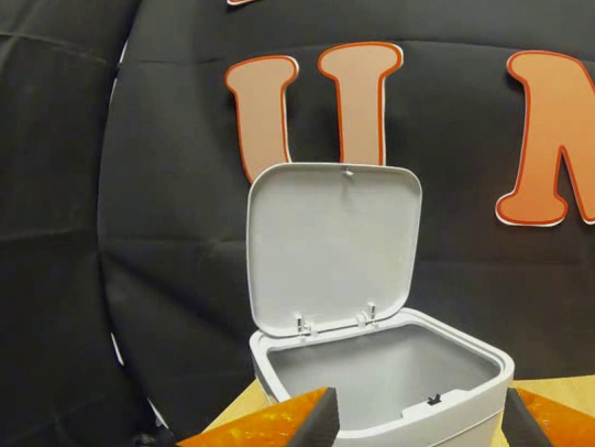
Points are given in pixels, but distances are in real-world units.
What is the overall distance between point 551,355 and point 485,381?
0.359 m

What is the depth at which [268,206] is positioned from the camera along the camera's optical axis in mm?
341

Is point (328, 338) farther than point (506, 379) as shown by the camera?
Yes

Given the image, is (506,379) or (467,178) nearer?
(506,379)

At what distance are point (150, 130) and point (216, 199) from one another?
0.726 feet

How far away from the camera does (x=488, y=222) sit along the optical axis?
0.490 m

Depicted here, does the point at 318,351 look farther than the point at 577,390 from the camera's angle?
No

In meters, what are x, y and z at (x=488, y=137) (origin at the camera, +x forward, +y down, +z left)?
(0.460, -0.154, -0.281)

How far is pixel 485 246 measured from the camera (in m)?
0.501

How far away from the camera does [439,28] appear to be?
1.512 feet

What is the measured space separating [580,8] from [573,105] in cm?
23.8

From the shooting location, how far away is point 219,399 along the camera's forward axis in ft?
2.556

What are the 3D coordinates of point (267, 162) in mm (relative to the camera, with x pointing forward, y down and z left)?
(625, -122, 57)

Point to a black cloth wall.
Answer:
[47,152]

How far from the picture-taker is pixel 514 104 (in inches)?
17.02

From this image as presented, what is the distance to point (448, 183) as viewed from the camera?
0.501 metres

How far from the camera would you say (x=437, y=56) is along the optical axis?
1.532 feet

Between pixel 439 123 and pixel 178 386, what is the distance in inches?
34.09
